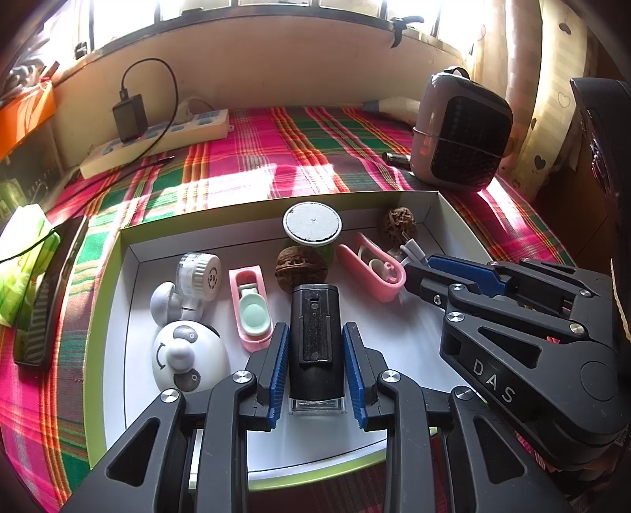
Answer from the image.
Is the distance from the camera to the spot at 200,355 smaller than the distance from the camera to the spot at 425,228?
(a) No (b) Yes
-> b
Quick sanity check: the spot at 350,113 more than 60 centimeters out from the camera?
(a) No (b) Yes
-> a
How far is the spot at 324,346 from me, looking through this camera?
(a) 5 centimeters (b) 10 centimeters
-> b
